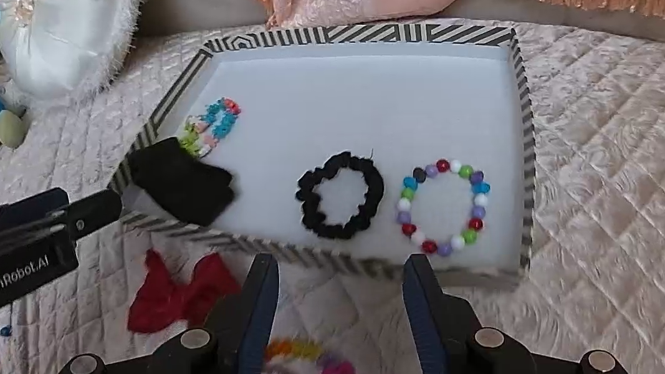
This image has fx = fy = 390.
Tell me the width of the black scrunchie at 315,219 in the real world.
[A] 10.1 centimetres [B] 16.2 centimetres [C] 6.3 centimetres [D] 25.9 centimetres
[C]

What is the Euclidean distance between the red bow at 162,301 and the black scrunchie at 315,219?
[A] 12.4 centimetres [B] 4.2 centimetres [C] 8.6 centimetres [D] 6.0 centimetres
[A]

